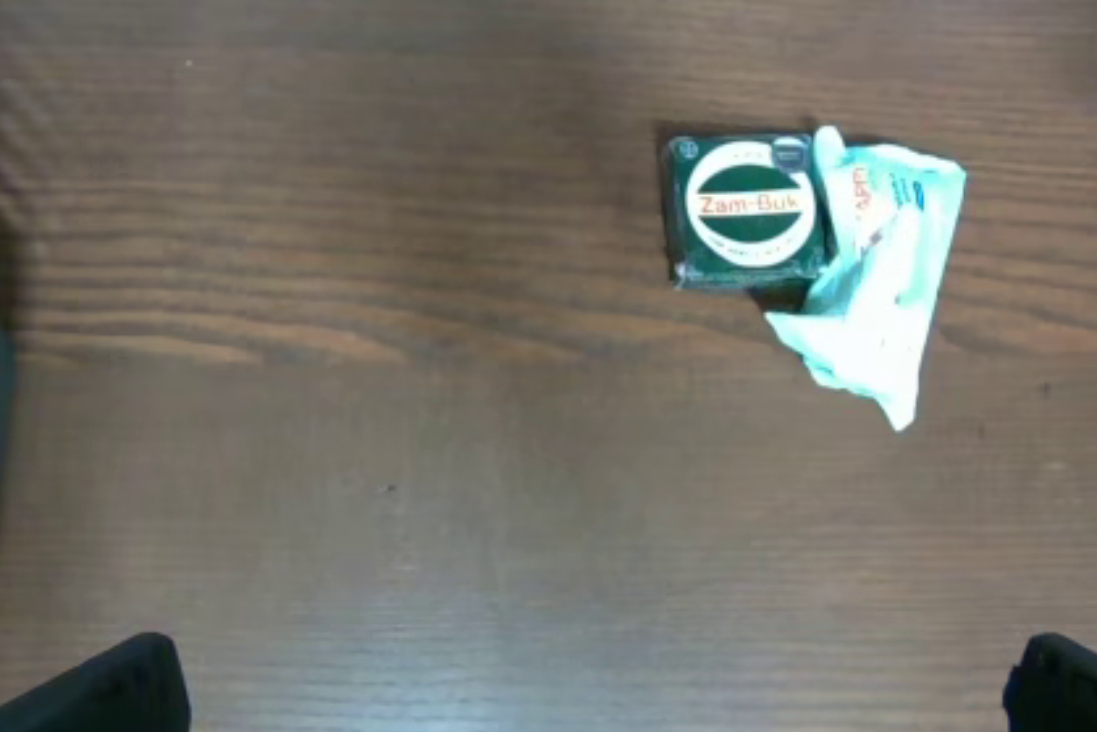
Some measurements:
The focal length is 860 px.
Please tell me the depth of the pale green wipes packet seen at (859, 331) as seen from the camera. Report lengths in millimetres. That's 346 mm.
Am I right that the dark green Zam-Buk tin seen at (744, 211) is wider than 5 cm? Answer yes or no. yes
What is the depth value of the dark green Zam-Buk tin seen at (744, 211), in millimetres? 361 mm or so.
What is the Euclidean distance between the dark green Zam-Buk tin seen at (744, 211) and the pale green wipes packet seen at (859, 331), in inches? Somewhere around 2.8 in.
